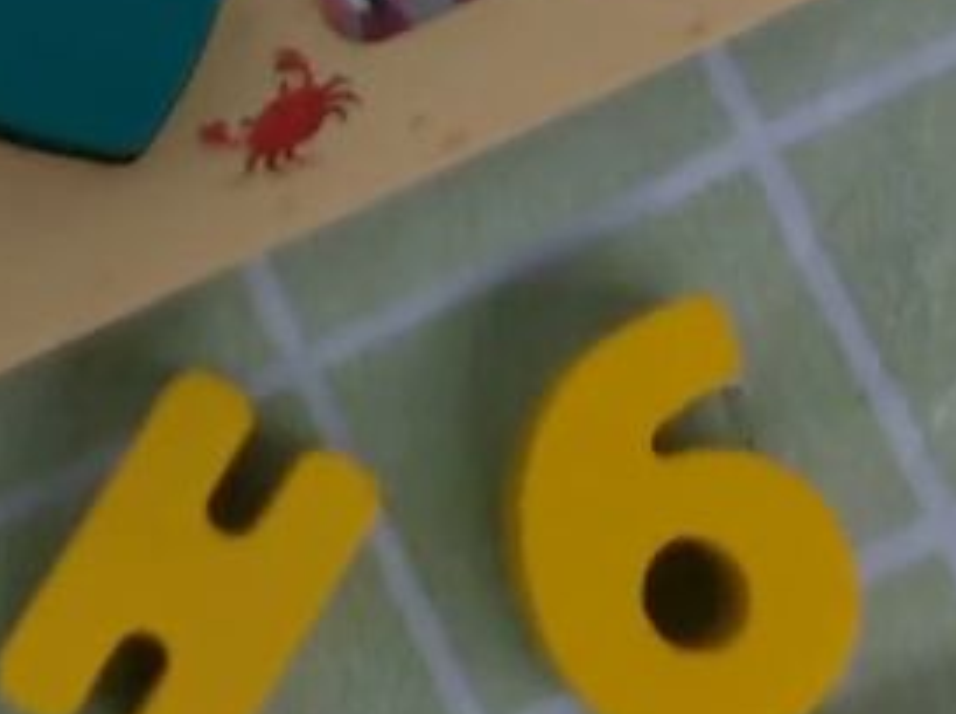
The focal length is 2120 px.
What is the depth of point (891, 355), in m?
0.20
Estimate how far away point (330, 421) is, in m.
0.19
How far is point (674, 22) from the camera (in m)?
0.19
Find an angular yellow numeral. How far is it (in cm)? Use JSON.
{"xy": [190, 579], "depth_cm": 18.2}
